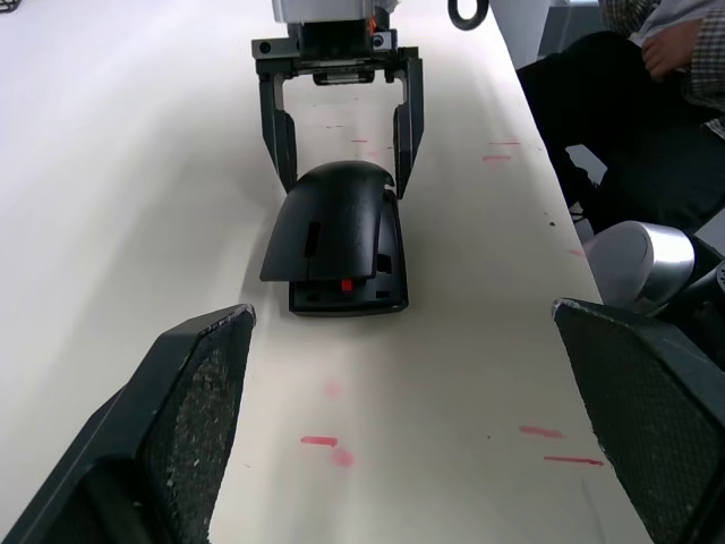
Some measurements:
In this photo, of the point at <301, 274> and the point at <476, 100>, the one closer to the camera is the point at <301, 274>.
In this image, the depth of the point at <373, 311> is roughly 21.3 centimetres.
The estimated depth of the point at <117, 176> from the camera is 31.8 centimetres.
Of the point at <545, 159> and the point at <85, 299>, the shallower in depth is the point at <85, 299>.
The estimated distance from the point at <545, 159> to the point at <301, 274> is 20.4 centimetres.
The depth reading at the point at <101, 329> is 22.4 centimetres.
